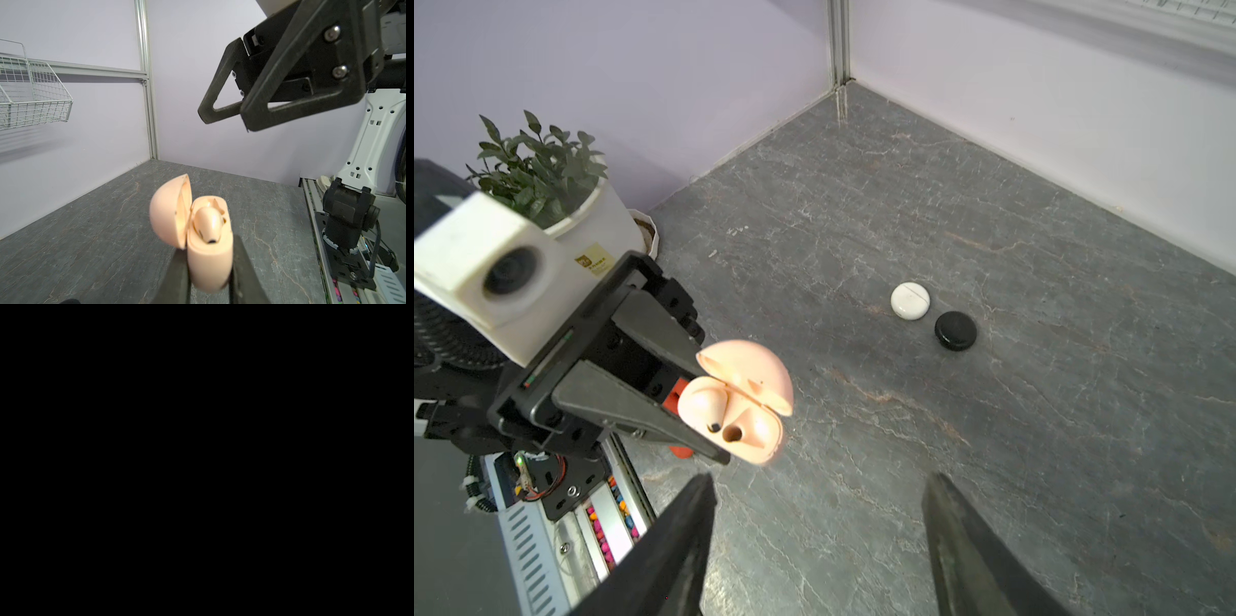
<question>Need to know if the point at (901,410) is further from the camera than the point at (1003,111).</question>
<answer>no</answer>
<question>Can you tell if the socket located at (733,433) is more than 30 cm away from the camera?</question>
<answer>no</answer>
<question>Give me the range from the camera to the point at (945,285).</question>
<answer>48.4 cm</answer>
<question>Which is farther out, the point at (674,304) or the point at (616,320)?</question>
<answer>the point at (674,304)</answer>
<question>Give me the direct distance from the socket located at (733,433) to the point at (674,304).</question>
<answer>9.8 cm</answer>
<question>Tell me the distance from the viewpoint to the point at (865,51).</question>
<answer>71.4 cm</answer>
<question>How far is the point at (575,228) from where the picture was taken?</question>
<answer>41.9 cm</answer>
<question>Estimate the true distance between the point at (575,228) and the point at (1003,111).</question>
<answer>66.7 cm</answer>
